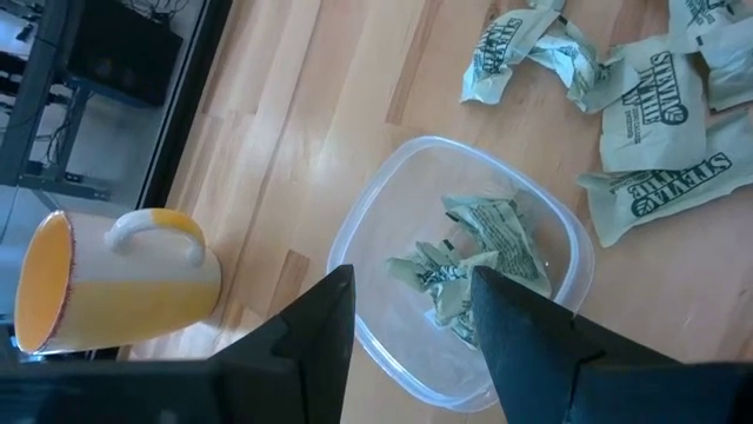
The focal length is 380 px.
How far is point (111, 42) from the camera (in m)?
2.07
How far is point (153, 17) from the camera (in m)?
2.37
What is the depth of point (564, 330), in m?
0.07
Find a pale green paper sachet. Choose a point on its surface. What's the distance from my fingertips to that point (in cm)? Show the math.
Where the fingertips would meet: pixel (415, 282), depth ≈ 11.0 cm
Pale green paper sachet: pixel (511, 35), depth ≈ 17.8 cm
Forward = object depth − fingertip depth = 17.8 − 11.0 = 6.8 cm
Right of the fingertips ≈ 5.1 cm
Down from the fingertips ≈ -10.3 cm
Total distance = √(forward² + right² + down²) = √(6.8² + 5.1² + (-10.3)²) = 13.4 cm
